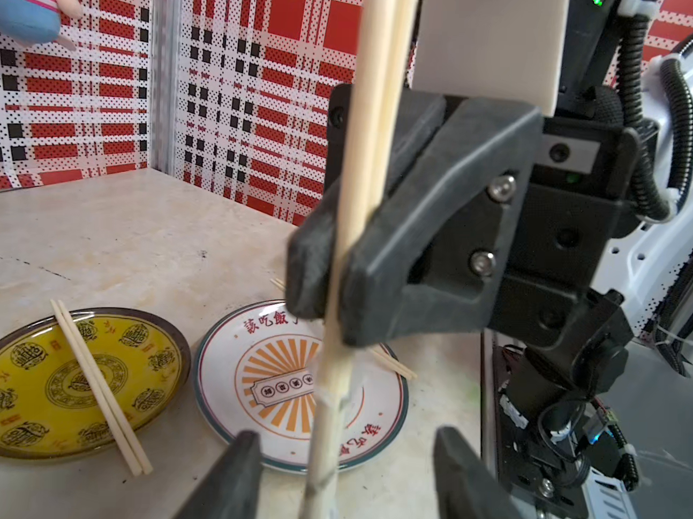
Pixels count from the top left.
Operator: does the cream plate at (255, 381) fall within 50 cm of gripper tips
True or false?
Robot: True
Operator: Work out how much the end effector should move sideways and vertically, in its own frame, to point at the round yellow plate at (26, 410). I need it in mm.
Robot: Left 231 mm, down 132 mm
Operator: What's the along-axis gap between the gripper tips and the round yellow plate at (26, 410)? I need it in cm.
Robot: 12.0 cm
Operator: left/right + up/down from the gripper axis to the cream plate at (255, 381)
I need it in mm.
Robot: Left 82 mm, down 169 mm
